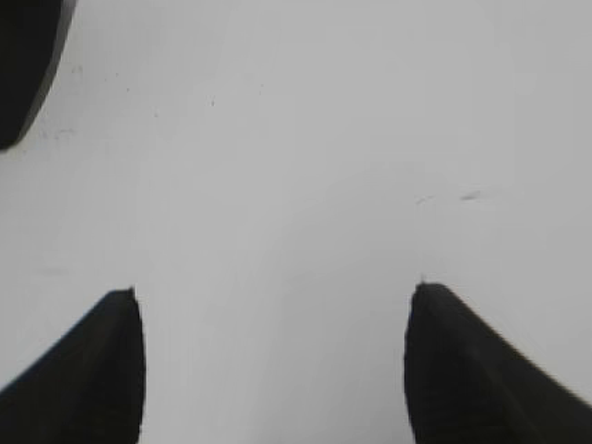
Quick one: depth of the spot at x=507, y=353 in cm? ~9.6 cm
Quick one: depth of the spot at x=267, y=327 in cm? ~35.0 cm
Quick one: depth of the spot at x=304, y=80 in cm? ~44.7 cm
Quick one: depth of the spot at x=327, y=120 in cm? ~42.8 cm
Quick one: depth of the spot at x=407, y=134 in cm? ~42.3 cm
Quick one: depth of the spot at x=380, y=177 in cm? ~40.4 cm
